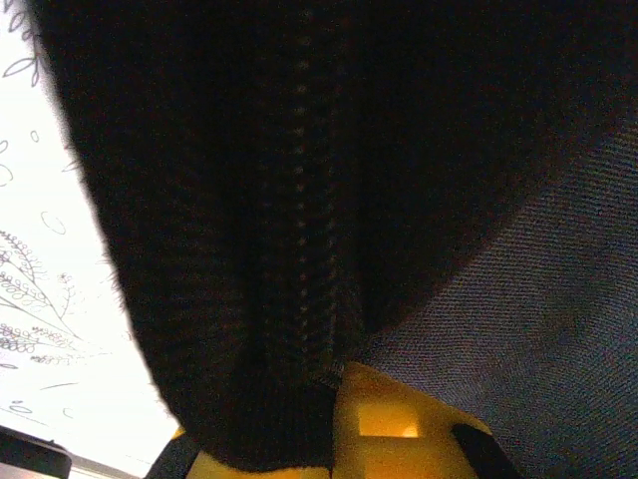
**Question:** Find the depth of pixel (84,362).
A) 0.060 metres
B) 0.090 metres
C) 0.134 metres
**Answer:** C)

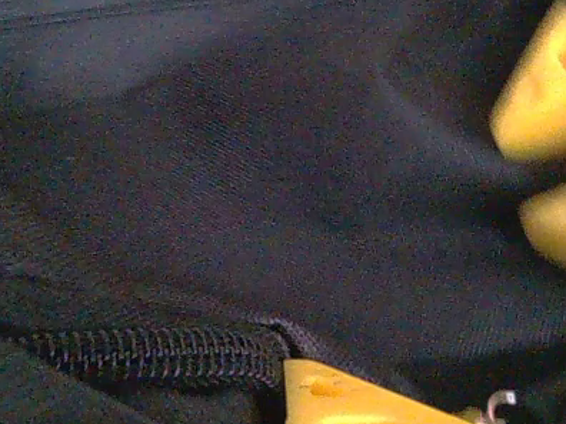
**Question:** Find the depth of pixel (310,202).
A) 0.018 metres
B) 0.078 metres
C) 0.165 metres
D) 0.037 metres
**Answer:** C)

